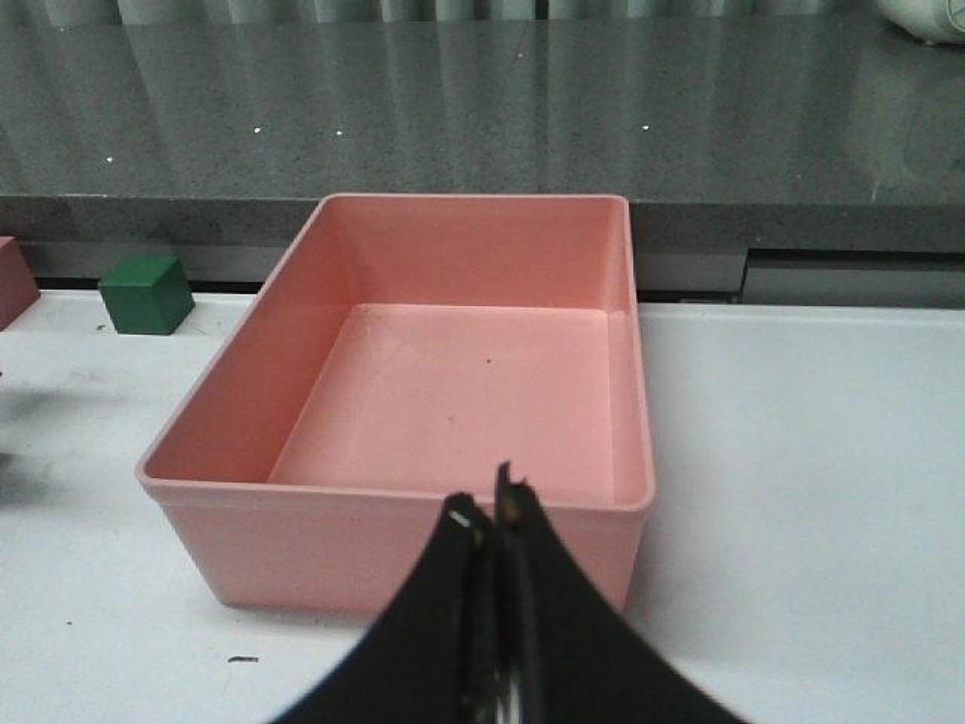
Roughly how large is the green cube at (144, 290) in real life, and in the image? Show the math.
True size ≈ 7.2 cm
Edge pixels: (133, 255), (159, 333)
Apparent size = √((159 − 133)² + (333 − 255)²) = 82 px
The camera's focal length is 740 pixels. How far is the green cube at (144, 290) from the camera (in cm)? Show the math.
Distance from the camera = focal length × true size / apparent size = 740 × 7.2 / 82 = 65.0 cm
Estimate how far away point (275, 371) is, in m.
0.493
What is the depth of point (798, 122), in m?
0.709
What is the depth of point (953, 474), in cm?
46.8
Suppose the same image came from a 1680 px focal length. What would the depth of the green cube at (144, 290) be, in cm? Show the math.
Distance from the camera = focal length × true size / apparent size = 1680 × 7.2 / 82 = 147.5 cm
